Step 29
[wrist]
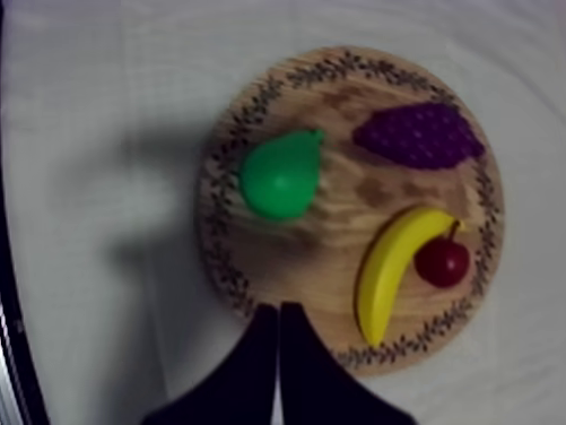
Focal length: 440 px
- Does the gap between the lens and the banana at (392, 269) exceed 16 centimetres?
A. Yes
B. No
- A
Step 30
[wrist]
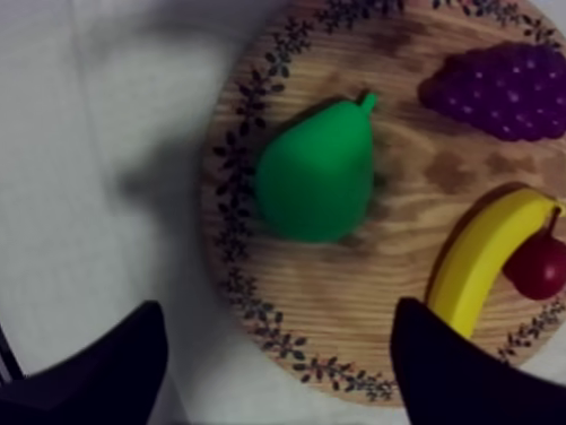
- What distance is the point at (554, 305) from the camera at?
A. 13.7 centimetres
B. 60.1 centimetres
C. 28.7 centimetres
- C
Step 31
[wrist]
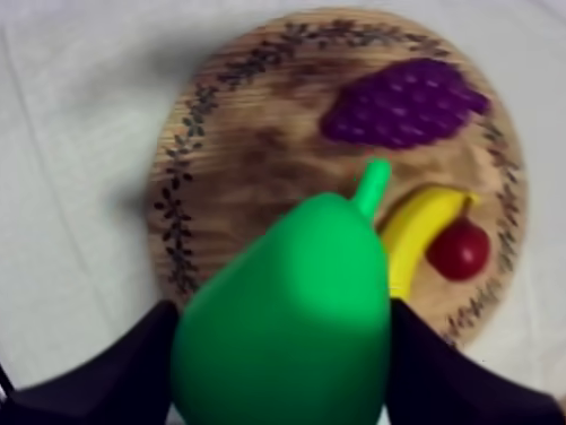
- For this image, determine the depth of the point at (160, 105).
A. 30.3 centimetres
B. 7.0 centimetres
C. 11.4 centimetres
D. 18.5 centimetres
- A
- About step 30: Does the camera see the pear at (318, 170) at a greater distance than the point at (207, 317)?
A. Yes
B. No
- B
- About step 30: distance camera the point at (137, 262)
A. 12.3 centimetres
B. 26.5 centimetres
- B
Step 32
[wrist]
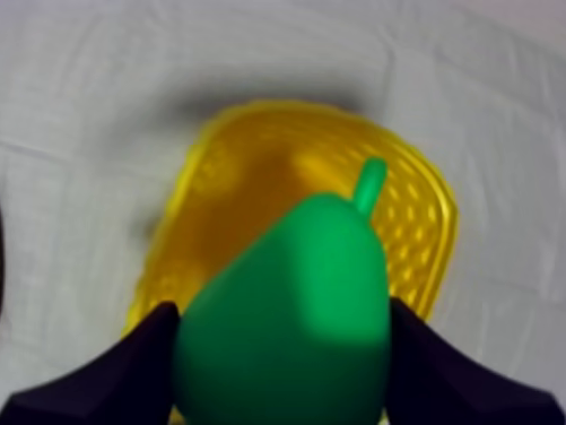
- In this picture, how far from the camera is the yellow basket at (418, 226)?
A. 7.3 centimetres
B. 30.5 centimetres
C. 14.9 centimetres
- B
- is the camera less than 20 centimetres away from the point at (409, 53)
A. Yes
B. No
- B
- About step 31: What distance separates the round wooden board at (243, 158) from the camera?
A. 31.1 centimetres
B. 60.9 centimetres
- A
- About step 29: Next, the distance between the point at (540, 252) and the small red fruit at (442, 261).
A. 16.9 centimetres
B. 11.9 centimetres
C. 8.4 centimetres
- A
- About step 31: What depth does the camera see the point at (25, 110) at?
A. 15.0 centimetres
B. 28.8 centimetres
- B
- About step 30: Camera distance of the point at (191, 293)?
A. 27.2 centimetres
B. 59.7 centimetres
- A
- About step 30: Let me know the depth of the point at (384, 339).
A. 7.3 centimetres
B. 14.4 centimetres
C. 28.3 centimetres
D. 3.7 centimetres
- C
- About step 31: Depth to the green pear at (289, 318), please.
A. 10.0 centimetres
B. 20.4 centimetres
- A
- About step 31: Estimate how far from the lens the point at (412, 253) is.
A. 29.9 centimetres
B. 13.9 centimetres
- A
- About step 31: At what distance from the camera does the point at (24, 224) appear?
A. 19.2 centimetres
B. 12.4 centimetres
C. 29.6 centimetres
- C
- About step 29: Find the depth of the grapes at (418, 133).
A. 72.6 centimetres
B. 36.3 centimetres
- B
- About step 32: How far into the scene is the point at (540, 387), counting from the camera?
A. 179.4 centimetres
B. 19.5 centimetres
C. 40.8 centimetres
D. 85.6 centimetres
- C
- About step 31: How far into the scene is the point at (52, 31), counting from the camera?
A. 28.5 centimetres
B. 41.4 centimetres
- A
